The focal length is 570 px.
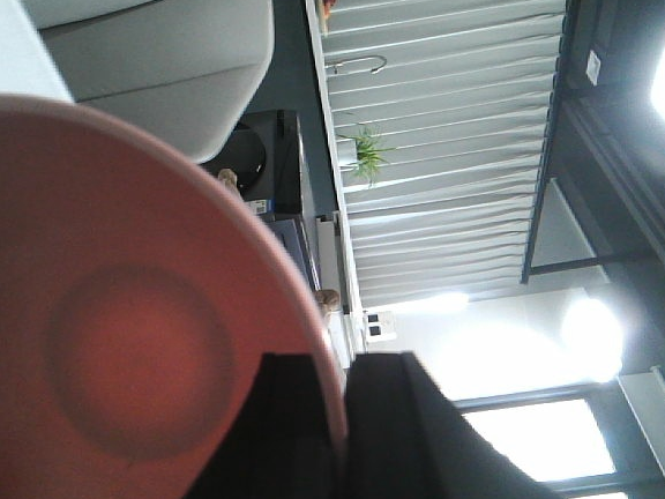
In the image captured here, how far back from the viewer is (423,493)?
0.250ft

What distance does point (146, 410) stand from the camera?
16.3 centimetres

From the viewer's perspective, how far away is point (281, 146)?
201.9 cm

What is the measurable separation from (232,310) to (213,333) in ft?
0.036

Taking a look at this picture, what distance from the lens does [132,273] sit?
156 millimetres

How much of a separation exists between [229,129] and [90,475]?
2.992 feet

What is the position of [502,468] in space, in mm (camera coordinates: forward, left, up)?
(76, -23, -29)

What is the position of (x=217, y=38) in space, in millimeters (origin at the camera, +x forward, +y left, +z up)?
(976, 197, 362)

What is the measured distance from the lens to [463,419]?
8.7cm

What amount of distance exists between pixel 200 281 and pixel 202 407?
0.119 feet

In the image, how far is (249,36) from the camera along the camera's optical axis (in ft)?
3.269

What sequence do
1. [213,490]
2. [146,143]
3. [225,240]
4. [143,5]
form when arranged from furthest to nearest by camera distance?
[143,5]
[225,240]
[146,143]
[213,490]

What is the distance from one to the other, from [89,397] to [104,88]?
2.946 feet

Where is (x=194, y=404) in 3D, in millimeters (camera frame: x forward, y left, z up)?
(161, 39, -44)

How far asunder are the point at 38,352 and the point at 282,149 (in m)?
1.889

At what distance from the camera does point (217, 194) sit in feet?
0.335

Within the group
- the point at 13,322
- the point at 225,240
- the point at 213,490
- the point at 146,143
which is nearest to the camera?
the point at 213,490

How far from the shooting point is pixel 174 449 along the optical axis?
0.161 meters

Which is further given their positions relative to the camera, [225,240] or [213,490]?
[225,240]

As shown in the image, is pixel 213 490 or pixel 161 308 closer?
pixel 213 490

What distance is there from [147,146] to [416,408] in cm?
6.6

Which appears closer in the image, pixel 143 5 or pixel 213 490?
pixel 213 490

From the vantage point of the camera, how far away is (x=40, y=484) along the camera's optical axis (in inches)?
6.29
